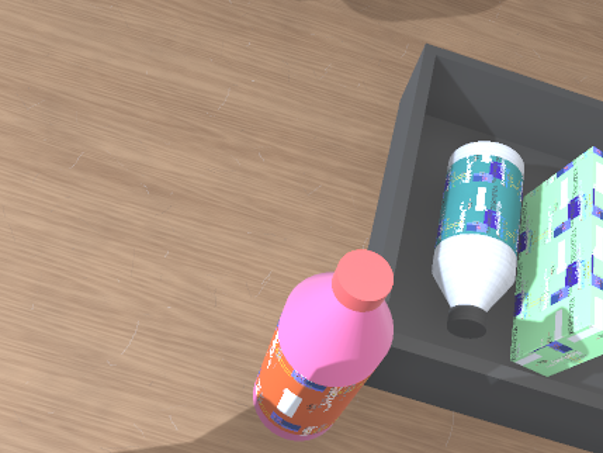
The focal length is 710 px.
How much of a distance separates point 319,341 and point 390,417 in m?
0.171

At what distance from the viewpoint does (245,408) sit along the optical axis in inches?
20.11

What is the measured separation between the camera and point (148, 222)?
0.578 m

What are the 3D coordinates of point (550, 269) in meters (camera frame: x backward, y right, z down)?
(-0.564, 0.198, 0.034)

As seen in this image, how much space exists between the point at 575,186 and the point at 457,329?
0.158m

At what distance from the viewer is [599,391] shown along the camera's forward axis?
57.0cm

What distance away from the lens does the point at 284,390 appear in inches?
17.37

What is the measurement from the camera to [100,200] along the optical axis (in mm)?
581

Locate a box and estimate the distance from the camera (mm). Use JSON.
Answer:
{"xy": [574, 266], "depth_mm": 536}

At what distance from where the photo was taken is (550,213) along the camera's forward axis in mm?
600

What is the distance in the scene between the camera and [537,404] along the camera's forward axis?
1.629 ft

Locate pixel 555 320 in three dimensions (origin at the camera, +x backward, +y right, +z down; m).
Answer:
(-0.528, 0.191, 0.070)

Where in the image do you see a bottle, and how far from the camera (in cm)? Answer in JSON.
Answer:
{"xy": [325, 346], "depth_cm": 38.7}

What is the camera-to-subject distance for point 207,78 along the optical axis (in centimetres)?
67.2
